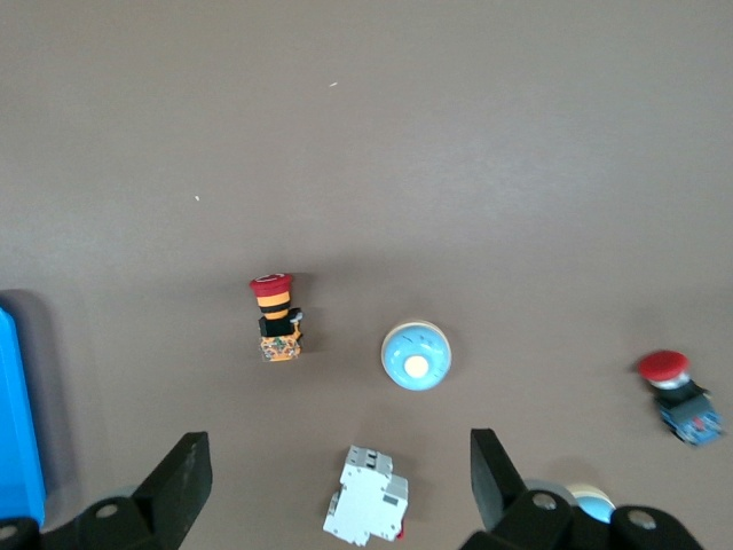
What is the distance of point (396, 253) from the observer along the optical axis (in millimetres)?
413

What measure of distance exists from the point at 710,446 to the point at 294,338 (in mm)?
398

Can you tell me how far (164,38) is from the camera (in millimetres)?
407

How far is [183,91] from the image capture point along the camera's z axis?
16.20 inches

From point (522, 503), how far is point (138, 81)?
18.36 inches

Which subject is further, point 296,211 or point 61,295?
point 61,295

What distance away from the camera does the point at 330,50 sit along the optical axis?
15.52 inches

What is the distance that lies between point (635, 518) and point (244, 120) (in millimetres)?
410

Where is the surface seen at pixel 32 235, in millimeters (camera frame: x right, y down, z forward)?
(-341, -42, 445)

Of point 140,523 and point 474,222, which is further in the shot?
point 474,222

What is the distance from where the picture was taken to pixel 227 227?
425 millimetres

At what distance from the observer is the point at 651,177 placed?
38.2 cm

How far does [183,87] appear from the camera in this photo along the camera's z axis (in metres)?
0.411

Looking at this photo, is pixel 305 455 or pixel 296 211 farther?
pixel 305 455

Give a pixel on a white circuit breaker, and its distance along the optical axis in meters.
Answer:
(367, 499), 0.411 meters

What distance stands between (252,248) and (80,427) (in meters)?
0.275

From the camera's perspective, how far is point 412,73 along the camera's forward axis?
390 millimetres

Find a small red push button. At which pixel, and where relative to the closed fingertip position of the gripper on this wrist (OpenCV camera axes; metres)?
(676, 390), offset (0.274, 0.037, 0.212)

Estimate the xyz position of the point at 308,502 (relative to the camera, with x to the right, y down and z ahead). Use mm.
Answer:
(-62, 233, 454)
